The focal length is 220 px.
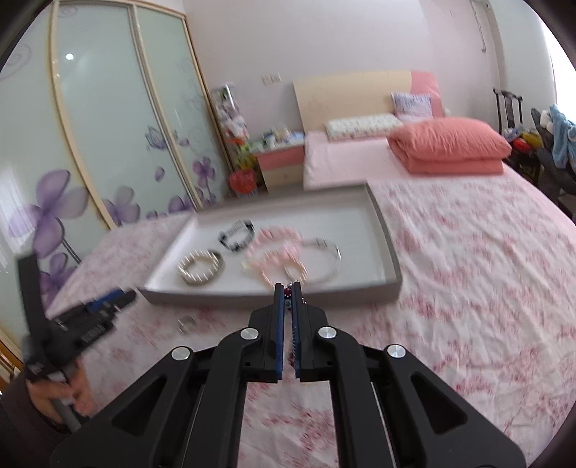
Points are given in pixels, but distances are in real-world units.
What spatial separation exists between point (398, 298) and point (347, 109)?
209.3 cm

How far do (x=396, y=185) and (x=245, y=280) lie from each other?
1.016 feet

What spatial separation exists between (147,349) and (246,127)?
215.9 cm

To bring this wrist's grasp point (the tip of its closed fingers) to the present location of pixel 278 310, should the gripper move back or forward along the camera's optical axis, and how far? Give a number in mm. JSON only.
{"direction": "back", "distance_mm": 34}

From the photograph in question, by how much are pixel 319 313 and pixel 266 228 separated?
263 mm

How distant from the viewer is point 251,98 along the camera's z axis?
6.265 feet

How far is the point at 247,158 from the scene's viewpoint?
2.064m

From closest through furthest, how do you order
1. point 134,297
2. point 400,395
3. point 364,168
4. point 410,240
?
point 400,395, point 134,297, point 410,240, point 364,168

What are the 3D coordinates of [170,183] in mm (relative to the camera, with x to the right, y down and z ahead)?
(-846, -365, 1413)

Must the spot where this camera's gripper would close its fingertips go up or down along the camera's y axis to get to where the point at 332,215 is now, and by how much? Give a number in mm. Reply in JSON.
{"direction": "up", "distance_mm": 64}

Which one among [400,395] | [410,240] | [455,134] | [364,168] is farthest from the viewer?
[364,168]

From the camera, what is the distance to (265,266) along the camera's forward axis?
272 millimetres

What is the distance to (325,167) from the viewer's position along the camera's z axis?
1286 mm

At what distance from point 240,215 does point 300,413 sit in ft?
1.078

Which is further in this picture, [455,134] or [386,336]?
[455,134]

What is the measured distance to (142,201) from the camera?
3.752ft

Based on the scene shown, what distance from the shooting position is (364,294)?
186 mm

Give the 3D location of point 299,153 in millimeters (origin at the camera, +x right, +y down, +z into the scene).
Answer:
(105, -702, 1869)

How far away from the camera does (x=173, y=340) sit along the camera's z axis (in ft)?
0.694

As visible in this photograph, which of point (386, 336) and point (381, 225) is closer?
point (386, 336)

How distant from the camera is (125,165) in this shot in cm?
100.7

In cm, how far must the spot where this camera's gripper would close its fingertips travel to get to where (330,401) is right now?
10.0

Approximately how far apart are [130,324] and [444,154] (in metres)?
1.274

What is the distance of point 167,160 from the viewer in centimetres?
138.3

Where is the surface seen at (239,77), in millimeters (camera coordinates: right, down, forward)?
(-479, -1554, 1777)

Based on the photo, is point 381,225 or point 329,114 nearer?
point 381,225

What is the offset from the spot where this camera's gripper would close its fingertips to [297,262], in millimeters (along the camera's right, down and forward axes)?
(11, -3, 134)
